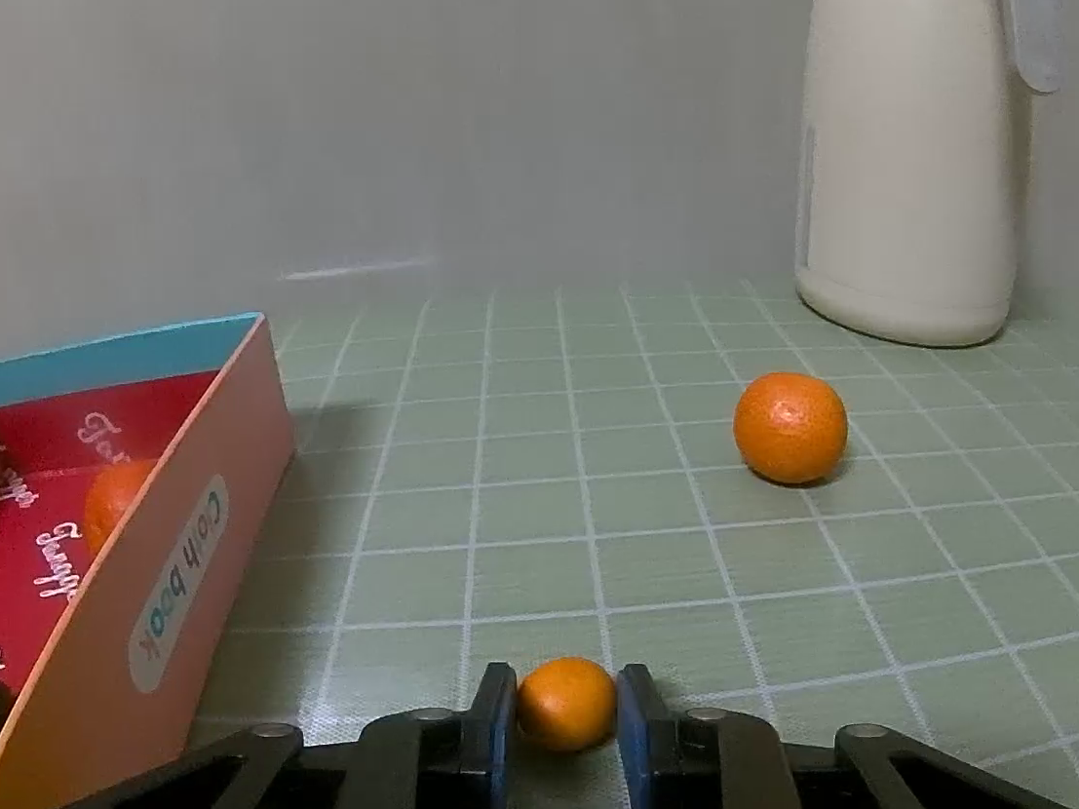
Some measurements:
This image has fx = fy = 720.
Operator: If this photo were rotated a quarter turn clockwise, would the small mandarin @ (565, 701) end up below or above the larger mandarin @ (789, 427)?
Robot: Above.
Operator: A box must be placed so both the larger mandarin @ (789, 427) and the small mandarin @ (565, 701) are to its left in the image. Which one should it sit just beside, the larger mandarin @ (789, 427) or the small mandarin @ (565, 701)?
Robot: The larger mandarin.
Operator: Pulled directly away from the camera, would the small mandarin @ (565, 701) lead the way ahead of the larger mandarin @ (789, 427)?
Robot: No.
